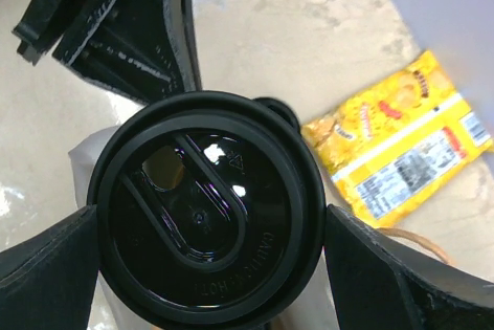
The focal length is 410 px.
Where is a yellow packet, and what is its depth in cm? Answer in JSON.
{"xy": [399, 138], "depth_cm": 53.7}
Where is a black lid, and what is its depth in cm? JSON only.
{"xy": [205, 191], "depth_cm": 13.6}
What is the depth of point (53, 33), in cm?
19.2
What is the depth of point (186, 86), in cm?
22.1
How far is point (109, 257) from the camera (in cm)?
14.0
